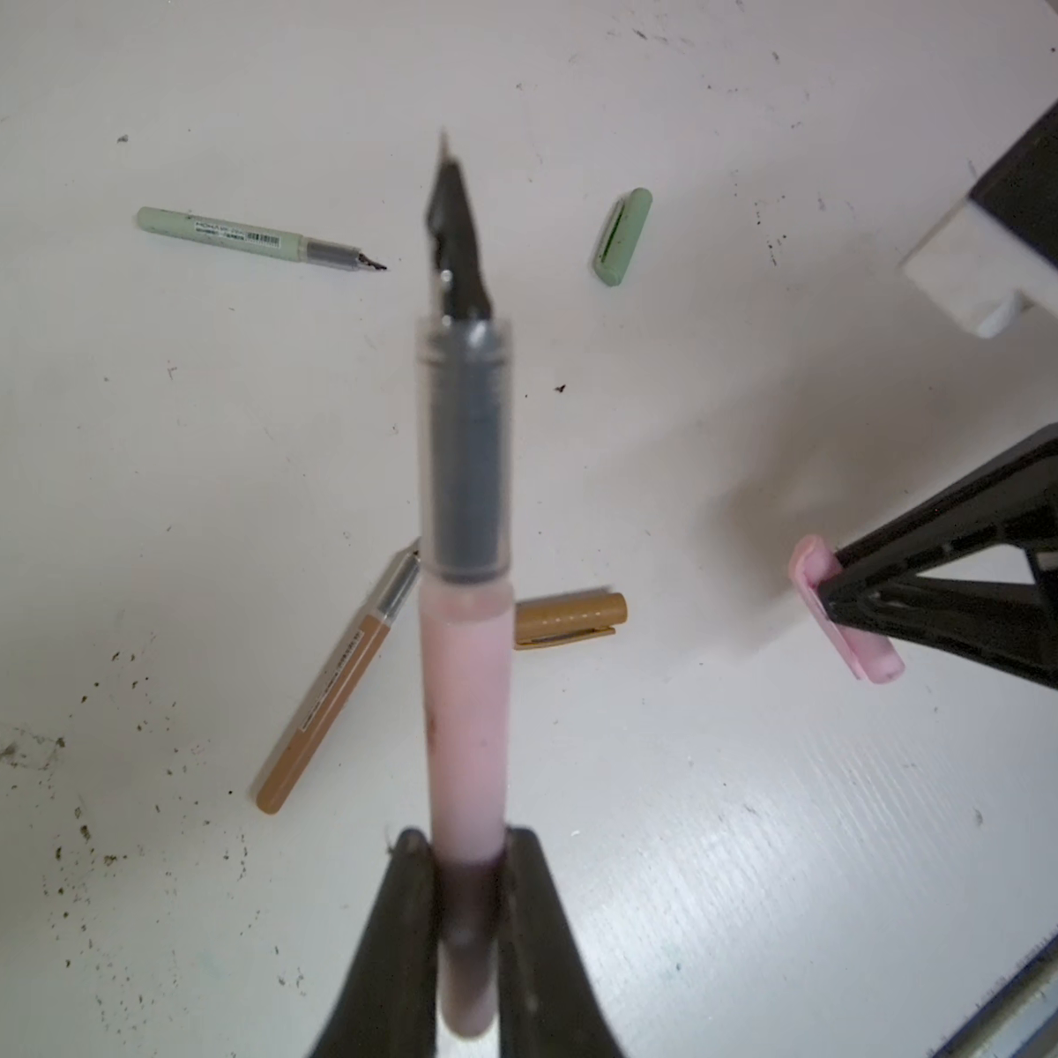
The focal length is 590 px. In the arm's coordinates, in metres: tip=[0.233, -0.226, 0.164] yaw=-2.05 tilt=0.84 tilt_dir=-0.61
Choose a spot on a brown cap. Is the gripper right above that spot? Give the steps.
Brown cap: at (561, 619)
Going straight down, the gripper lands at: (469, 860)
Error right in the image ~ 0.059 m
Error up in the image ~ 0.068 m
Image right, in the arm's axes = (cos(yaw), sin(yaw)) = (cos(-2.05), sin(-2.05)) = (-0.461, -0.887)
Image up, in the arm's axes = (-sin(yaw), cos(yaw)) = (0.887, -0.461)
Move = error right * image right + error up * image up = 0.059 * (-0.461, -0.887) + 0.068 * (0.887, -0.461) = (0.033, -0.084) m
New position = tip + move = (0.233, -0.226) + (0.033, -0.084) = (0.266, -0.310) m
Distance to move = sqrt(0.033**2 + (-0.084)**2) = 0.090 m
Lined up (within 0.02 m)? 0.090 >= 0.02, so no
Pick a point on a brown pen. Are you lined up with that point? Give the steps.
Brown pen: at (355, 651)
Going straight down, the gripper lands at: (469, 860)
Error right in the image ~ -0.027 m
Error up in the image ~ 0.054 m
Image right, in the arm's axes = (cos(yaw), sin(yaw)) = (cos(-2.05), sin(-2.05)) = (-0.461, -0.887)
Image up, in the arm's axes = (-sin(yaw), cos(yaw)) = (0.887, -0.461)
Move = error right * image right + error up * image up = -0.027 * (-0.461, -0.887) + 0.054 * (0.887, -0.461) = (0.060, -0.001) m
New position = tip + move = (0.233, -0.226) + (0.060, -0.001) = (0.293, -0.227) m
Distance to move = sqrt(0.060**2 + (-0.001)**2) = 0.060 m
Lined up (within 0.02 m)? 0.060 >= 0.02, so no
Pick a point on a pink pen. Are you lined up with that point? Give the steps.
Pink pen: at (466, 607)
Going straight down, the gripper lands at: (469, 860)
Error right in the image ~ -0.005 m
Error up in the image ~ 0.030 m
Image right, in the arm's axes = (cos(yaw), sin(yaw)) = (cos(-2.05), sin(-2.05)) = (-0.461, -0.887)
Image up, in the arm's axes = (-sin(yaw), cos(yaw)) = (0.887, -0.461)
Move = error right * image right + error up * image up = -0.005 * (-0.461, -0.887) + 0.030 * (0.887, -0.461) = (0.029, -0.009) m
New position = tip + move = (0.233, -0.226) + (0.029, -0.009) = (0.262, -0.235) m
Distance to move = sqrt(0.029**2 + (-0.009)**2) = 0.030 m
Lined up (within 0.02 m)? 0.030 >= 0.02, so no
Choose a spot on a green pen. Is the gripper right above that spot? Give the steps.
Green pen: at (219, 233)
Going straight down, the gripper lands at: (469, 860)
Error right in the image ~ -0.104 m
Error up in the image ~ 0.242 m
Image right, in the arm's axes = (cos(yaw), sin(yaw)) = (cos(-2.05), sin(-2.05)) = (-0.461, -0.887)
Image up, in the arm's axes = (-sin(yaw), cos(yaw)) = (0.887, -0.461)
Move = error right * image right + error up * image up = -0.104 * (-0.461, -0.887) + 0.242 * (0.887, -0.461) = (0.263, -0.019) m
New position = tip + move = (0.233, -0.226) + (0.263, -0.019) = (0.496, -0.245) m
Distance to move = sqrt(0.263**2 + (-0.019)**2) = 0.264 m
Lined up (within 0.02 m)? 0.264 >= 0.02, so no
